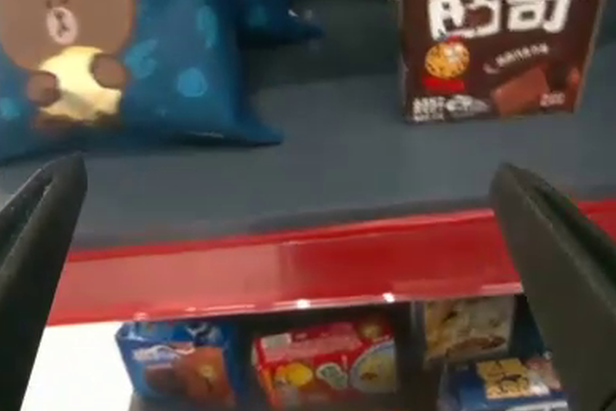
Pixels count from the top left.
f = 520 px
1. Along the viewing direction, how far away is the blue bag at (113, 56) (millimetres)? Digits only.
302
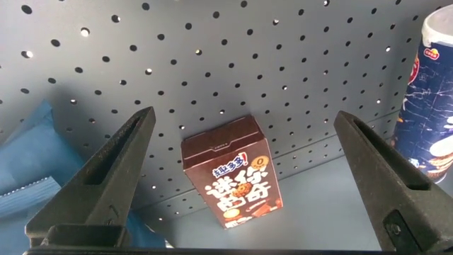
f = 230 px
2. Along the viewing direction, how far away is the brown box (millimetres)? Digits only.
240
